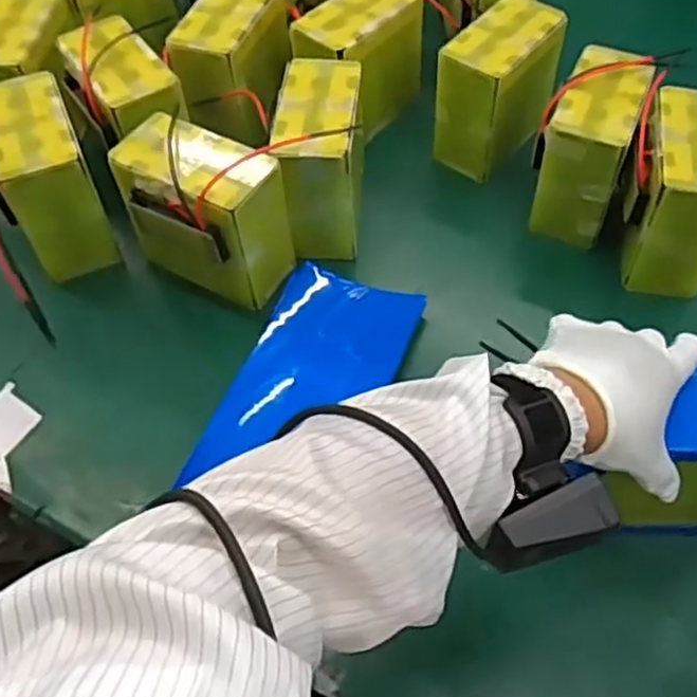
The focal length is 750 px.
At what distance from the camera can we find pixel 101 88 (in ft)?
2.348

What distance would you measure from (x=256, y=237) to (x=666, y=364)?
36.3cm

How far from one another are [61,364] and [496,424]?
0.470 meters

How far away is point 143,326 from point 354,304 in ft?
0.685

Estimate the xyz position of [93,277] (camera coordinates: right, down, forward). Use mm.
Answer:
(-252, -72, 764)

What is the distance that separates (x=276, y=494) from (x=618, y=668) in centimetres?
40.3

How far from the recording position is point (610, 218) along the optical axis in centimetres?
72.0

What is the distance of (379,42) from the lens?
0.756 m

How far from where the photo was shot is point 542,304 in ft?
2.407

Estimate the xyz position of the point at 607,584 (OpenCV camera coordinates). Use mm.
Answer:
(210, 189, 616)

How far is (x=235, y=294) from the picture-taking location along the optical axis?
0.726 metres

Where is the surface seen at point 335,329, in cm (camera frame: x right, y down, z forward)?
(-1.1, -1.8, 67.8)

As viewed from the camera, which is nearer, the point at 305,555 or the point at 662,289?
the point at 305,555

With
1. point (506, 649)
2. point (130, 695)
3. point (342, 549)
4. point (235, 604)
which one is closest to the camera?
point (130, 695)

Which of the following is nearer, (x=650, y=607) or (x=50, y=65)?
(x=650, y=607)

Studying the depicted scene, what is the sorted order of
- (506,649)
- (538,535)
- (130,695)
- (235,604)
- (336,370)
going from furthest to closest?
(336,370)
(506,649)
(538,535)
(235,604)
(130,695)

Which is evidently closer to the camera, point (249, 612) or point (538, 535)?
point (249, 612)

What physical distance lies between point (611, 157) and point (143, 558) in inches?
21.34

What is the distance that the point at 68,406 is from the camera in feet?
2.276

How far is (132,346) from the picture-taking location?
72.6cm

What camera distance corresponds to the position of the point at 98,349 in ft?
2.371

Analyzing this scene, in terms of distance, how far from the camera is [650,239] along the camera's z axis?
0.663 metres

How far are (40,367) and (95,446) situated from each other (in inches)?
3.92
